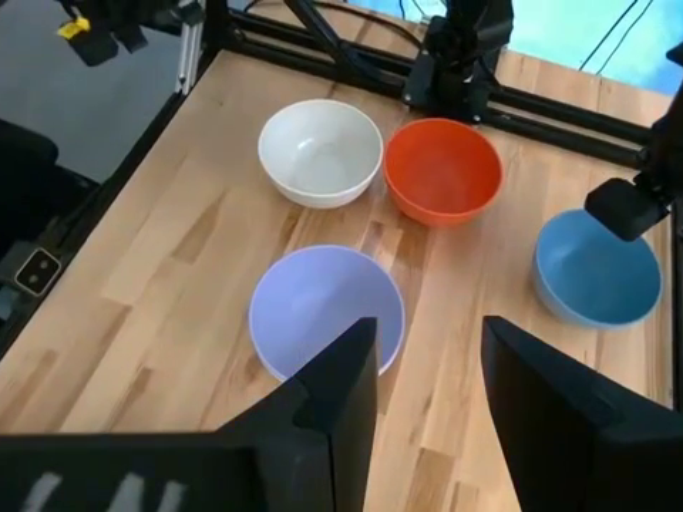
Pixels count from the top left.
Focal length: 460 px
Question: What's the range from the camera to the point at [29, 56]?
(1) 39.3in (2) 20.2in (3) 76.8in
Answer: 3

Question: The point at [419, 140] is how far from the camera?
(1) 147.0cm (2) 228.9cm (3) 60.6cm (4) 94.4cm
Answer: 3

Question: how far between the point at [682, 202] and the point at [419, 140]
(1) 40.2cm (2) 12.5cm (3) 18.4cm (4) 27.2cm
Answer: 1

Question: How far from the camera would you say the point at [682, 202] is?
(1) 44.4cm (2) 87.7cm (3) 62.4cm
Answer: 3

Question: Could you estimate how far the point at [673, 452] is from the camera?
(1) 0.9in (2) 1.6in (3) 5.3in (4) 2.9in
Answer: 2

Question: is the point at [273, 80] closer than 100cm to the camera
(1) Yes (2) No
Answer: 1

